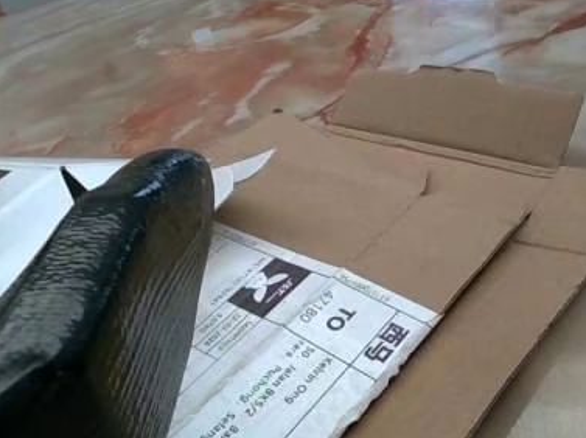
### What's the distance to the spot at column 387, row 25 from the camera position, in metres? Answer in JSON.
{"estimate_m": 0.383}

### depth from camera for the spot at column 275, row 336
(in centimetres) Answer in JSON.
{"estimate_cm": 16.7}

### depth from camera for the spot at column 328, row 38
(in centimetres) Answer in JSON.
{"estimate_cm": 39.4}

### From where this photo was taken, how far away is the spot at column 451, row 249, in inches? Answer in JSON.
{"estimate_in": 6.9}

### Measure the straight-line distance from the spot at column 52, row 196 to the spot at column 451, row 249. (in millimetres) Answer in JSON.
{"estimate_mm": 119}

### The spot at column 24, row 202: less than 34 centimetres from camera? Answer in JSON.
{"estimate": true}

